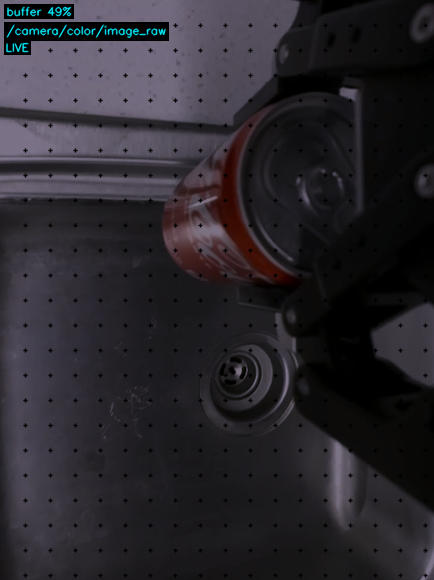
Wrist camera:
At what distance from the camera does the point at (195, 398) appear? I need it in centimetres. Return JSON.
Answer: {"result_cm": 44.7}
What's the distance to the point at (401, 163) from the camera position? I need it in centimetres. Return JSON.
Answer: {"result_cm": 8.6}
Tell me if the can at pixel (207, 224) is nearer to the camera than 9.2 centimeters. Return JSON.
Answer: {"result": false}
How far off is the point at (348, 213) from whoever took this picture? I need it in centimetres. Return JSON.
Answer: {"result_cm": 13.2}
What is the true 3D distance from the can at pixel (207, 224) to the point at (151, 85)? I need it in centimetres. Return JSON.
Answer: {"result_cm": 17.5}
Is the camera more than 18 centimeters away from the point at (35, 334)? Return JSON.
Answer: {"result": true}
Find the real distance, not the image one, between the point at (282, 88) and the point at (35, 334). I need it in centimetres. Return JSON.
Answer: {"result_cm": 32.7}
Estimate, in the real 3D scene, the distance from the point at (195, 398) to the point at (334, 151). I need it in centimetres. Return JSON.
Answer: {"result_cm": 35.4}
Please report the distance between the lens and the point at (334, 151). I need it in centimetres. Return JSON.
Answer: {"result_cm": 13.1}
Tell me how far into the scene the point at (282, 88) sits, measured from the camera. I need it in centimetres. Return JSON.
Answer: {"result_cm": 13.1}
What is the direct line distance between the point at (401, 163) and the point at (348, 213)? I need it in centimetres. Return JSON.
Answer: {"result_cm": 4.6}
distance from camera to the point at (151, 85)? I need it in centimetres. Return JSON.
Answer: {"result_cm": 27.8}
